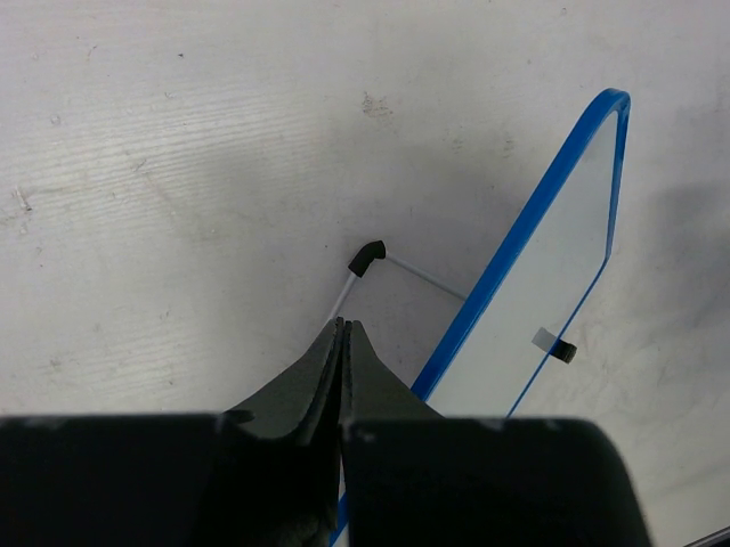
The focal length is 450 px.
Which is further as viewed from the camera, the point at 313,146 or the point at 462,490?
the point at 313,146

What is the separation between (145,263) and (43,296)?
0.177ft

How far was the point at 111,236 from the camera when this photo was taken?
23.8 centimetres

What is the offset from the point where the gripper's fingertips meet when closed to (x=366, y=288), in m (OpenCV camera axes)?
(0.008, -0.011, 0.134)

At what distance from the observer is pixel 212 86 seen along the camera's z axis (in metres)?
0.236

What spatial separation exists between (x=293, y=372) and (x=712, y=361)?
435mm

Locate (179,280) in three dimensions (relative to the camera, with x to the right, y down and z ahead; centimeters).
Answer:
(-10.3, 0.1, 25.2)

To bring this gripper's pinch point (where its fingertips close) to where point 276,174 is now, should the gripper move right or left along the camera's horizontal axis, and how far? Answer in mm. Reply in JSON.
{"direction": "left", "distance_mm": 44}

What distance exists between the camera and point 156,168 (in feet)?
0.778

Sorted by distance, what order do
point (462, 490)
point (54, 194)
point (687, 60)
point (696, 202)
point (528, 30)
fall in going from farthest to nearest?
point (696, 202)
point (687, 60)
point (528, 30)
point (54, 194)
point (462, 490)

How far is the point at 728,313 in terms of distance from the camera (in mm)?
380

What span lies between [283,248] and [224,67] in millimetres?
102

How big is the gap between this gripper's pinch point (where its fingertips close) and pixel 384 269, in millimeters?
138

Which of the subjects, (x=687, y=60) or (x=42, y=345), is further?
(x=687, y=60)

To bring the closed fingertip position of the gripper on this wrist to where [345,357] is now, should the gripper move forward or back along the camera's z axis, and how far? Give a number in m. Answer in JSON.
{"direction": "back", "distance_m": 0.041}

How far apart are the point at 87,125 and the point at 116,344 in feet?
0.385

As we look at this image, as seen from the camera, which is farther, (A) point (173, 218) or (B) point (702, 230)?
(B) point (702, 230)

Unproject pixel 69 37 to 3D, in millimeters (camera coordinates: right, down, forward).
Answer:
(-142, -117, 215)

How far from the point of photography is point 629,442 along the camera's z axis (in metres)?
0.381

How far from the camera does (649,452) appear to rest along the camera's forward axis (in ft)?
1.282

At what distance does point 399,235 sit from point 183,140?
13.5cm

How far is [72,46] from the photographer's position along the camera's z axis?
0.216 m

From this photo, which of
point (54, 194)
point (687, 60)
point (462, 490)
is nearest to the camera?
point (462, 490)

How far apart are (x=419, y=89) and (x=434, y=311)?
0.459ft

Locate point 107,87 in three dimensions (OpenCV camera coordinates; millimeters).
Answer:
(-128, -97, 223)

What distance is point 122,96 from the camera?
0.741 feet

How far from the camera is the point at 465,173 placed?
0.286 m
